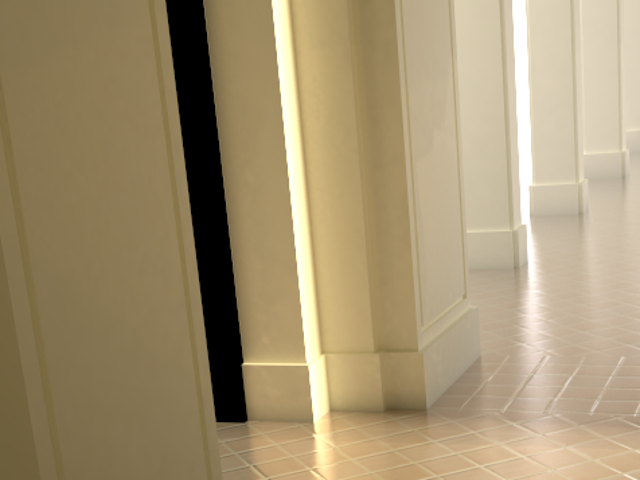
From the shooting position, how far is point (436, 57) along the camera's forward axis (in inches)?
353

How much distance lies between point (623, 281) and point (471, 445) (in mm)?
5120

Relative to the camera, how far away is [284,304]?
27.5 feet

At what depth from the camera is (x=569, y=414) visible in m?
8.08

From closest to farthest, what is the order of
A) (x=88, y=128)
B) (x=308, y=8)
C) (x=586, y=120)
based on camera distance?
(x=88, y=128)
(x=308, y=8)
(x=586, y=120)

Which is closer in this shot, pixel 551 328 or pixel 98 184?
pixel 98 184

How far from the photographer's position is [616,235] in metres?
14.9

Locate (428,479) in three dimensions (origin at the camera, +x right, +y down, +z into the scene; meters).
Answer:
(0.66, 1.45, 7.08)

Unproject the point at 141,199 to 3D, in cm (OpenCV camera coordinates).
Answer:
(-76, -17, 505)

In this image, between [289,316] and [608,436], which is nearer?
[608,436]

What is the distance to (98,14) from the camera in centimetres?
481

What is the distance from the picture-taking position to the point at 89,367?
462cm

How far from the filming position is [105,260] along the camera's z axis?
4769mm

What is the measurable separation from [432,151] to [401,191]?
2.15 feet

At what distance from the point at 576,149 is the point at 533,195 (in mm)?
842

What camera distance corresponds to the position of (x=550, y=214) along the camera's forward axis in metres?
17.1

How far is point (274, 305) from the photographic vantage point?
841cm

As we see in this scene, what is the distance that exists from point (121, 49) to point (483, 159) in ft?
29.1

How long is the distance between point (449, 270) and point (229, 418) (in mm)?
2075

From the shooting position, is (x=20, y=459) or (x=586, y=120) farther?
(x=586, y=120)

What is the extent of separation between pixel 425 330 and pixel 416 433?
979 millimetres

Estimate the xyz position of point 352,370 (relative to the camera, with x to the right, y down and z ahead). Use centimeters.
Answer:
(24, 95, 856)

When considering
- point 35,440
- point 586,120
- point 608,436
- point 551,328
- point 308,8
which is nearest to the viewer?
point 35,440
